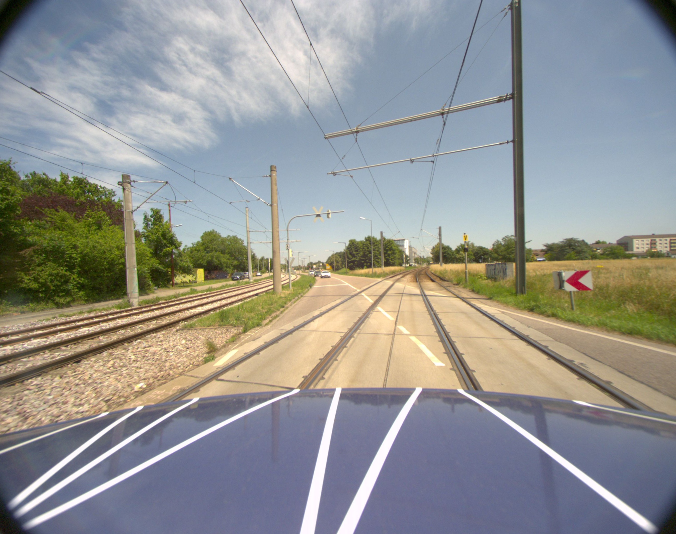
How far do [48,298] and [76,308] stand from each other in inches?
56.0

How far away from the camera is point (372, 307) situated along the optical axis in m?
10.5

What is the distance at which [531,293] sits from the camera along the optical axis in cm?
1007

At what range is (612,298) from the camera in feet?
22.9

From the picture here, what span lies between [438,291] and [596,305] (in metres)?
9.00

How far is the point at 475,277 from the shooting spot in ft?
60.7

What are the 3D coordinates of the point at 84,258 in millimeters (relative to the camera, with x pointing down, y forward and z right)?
(-782, 16430, -17640)

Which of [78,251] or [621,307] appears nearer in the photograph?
[621,307]

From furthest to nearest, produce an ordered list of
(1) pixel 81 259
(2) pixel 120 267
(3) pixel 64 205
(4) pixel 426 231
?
(4) pixel 426 231
(3) pixel 64 205
(2) pixel 120 267
(1) pixel 81 259

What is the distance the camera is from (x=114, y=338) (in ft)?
23.2

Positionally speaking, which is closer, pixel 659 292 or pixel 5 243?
pixel 659 292

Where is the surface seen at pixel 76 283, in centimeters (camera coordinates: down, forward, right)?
(94, 1635, -1811)

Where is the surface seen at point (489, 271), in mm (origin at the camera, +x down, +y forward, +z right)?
(130, 16568, 10484)

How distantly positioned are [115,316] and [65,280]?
8.48 m

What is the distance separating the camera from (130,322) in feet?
30.8

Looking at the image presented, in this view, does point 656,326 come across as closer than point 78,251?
Yes

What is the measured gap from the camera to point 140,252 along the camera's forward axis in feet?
63.1

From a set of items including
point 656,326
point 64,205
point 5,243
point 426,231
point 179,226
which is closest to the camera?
point 656,326

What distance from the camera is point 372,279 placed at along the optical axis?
3156 cm

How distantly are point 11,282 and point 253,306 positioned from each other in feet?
49.2

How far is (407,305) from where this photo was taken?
10.5 meters

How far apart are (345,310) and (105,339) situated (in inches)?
298

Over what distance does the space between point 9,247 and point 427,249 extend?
78.1m
